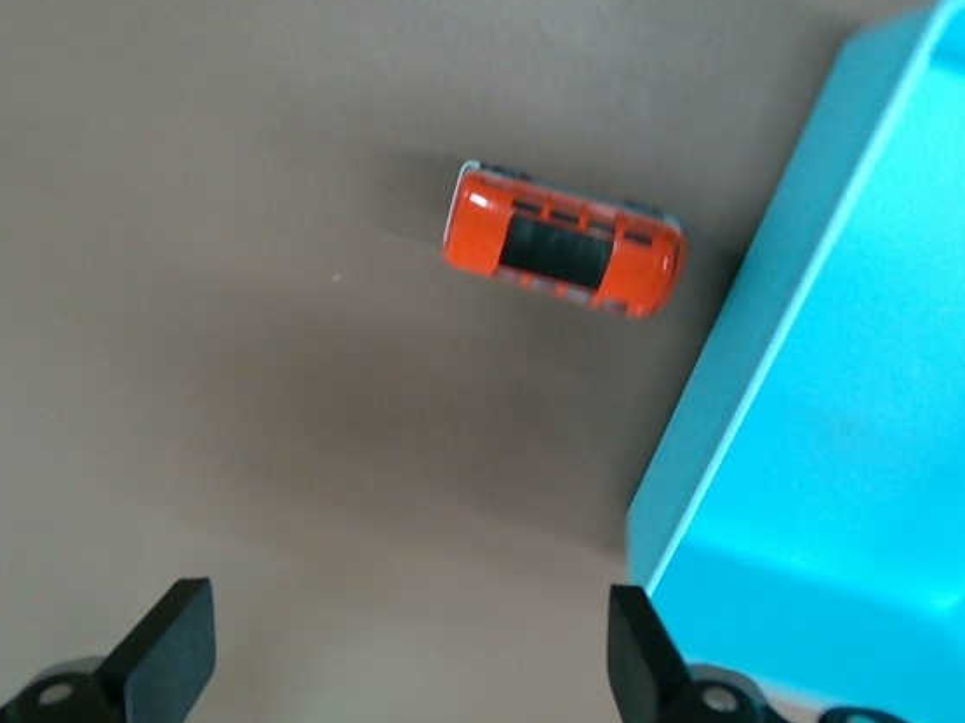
* **the blue box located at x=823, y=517 horizontal side vs hand:** Right.
* **approach-axis distance from fingertips to the blue box:** 24.2 centimetres.
